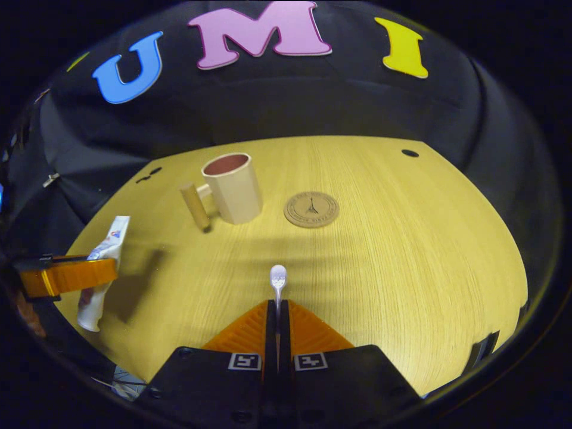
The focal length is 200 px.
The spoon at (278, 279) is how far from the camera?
approximately 5.5 inches
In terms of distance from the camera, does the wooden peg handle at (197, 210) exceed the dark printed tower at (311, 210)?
no
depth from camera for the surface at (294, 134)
approximately 22.5 inches
